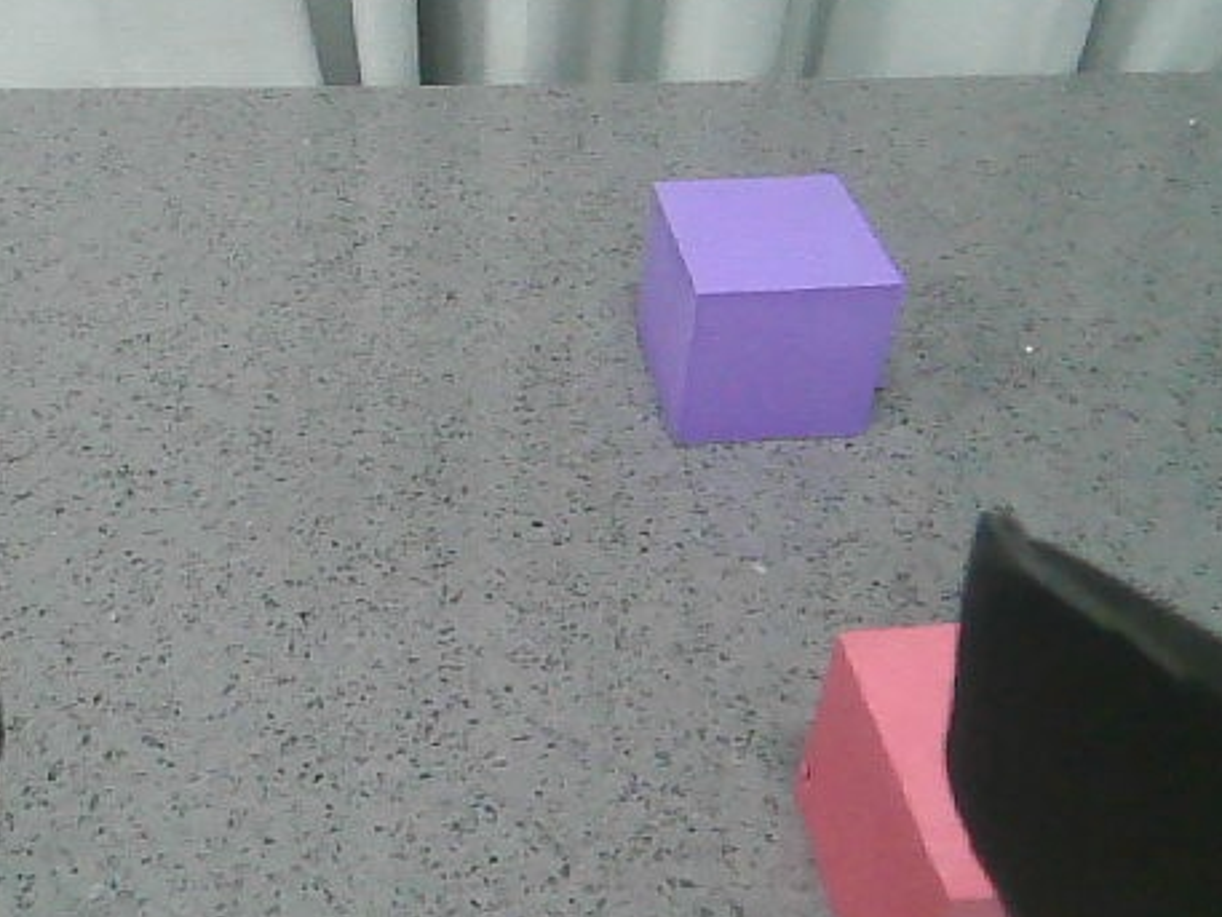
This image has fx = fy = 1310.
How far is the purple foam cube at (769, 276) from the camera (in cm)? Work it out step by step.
Physical size ≈ 8.1 cm
Endpoints: (765, 179), (777, 436)
Apparent size = √((777 − 765)² + (436 − 179)²) = 257 px
Distance from the camera = focal length × physical size ÷ apparent size = 1310 × 8.1 ÷ 257 = 41.3 cm
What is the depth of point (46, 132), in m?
0.558
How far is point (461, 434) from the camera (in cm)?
41.2
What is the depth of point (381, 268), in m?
0.483
